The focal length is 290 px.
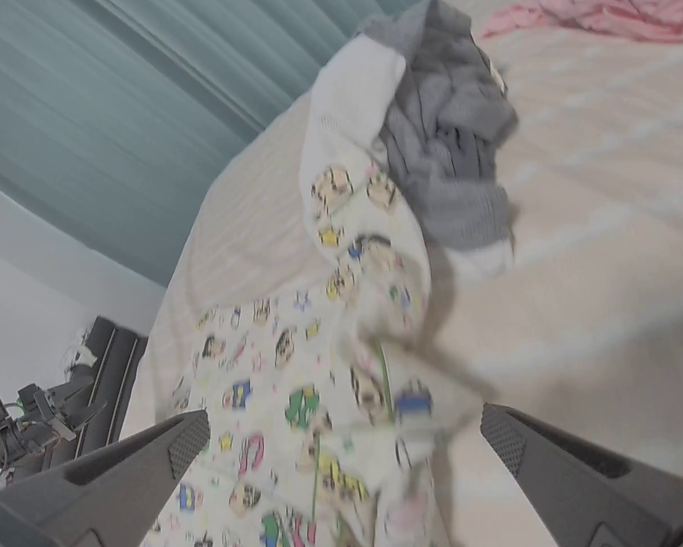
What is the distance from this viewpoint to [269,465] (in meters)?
0.259

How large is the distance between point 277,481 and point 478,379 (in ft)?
0.650

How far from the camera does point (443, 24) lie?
0.245m

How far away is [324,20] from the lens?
38.03 inches

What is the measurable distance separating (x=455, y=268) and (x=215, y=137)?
149.4 centimetres

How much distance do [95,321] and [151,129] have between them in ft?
4.677

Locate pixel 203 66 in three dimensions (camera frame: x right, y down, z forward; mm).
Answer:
(-618, -923, 1058)

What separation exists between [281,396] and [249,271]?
26.8 centimetres

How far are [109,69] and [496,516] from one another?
72.08 inches

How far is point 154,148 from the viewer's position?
1333 mm

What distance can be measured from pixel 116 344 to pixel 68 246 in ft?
2.736

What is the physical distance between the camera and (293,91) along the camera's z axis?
1.198 m

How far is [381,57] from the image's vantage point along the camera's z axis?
23.6cm

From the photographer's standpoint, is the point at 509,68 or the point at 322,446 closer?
the point at 322,446

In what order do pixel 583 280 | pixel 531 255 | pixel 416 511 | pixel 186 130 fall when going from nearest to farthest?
pixel 416 511 < pixel 583 280 < pixel 531 255 < pixel 186 130

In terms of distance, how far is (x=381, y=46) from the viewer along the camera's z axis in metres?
0.233

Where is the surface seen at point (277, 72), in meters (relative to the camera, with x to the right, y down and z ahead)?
(-0.285, -0.893, 1.127)

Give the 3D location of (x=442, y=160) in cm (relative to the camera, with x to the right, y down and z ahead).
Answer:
(8.7, -9.6, 23.5)

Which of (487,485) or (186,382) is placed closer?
(487,485)

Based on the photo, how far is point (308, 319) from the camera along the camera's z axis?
0.328m

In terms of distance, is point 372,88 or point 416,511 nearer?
point 416,511

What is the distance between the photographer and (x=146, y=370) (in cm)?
68.6

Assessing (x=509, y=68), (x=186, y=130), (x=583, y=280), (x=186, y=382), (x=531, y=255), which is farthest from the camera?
(x=186, y=130)
